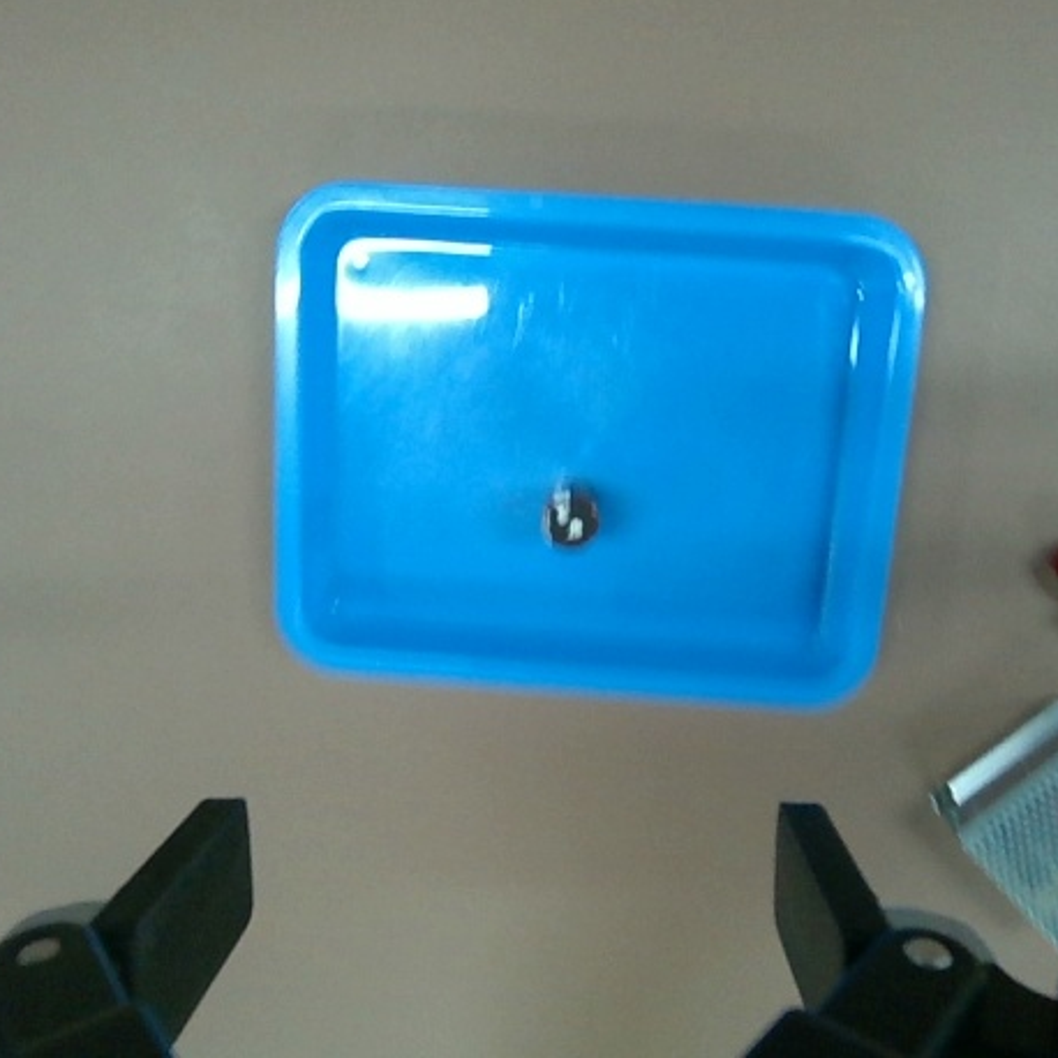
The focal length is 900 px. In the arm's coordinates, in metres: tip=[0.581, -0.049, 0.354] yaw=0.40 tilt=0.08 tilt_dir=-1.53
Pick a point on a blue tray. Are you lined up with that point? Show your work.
Blue tray: at (696, 366)
Spot straight below the gripper: (564, 538)
Offset right in the image ≈ 0.073 m
Offset up in the image ≈ 0.088 m
Image right, in the arm's axes = (cos(yaw), sin(yaw)) = (cos(0.40), sin(0.40)) = (0.921, 0.389)
Image up, in the arm's axes = (-sin(yaw), cos(yaw)) = (-0.389, 0.921)
Move = offset right × image right + offset up × image up = 0.073 × (0.921, 0.389) + 0.088 × (-0.389, 0.921) = (0.033, 0.109) m
Target = tip + move = (0.581, -0.049) + (0.033, 0.109) = (0.614, 0.060) m
Length of the move = √(0.033² + 0.109²) = 0.114 m
Lined up (within 0.02 m)? 0.114 ≥ 0.02, so no
